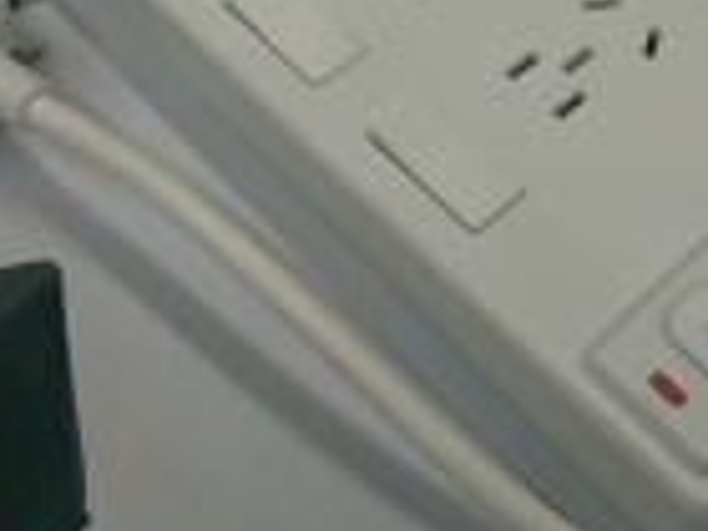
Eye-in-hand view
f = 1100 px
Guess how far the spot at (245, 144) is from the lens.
23.3 centimetres
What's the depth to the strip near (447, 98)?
20.8 centimetres
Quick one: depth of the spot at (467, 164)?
20.0 centimetres
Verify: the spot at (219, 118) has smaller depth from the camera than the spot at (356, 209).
No
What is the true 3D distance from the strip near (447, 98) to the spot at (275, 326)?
5.5 centimetres
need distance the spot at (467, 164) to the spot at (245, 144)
5.4 centimetres
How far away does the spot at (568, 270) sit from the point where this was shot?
18.8 centimetres
